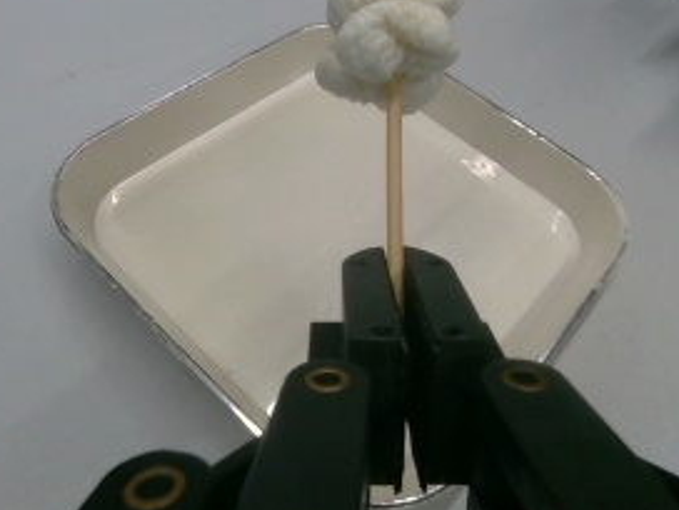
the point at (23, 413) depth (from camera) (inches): 5.6
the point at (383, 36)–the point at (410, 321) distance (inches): 2.2
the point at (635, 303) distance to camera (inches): 7.5
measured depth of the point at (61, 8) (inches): 9.4
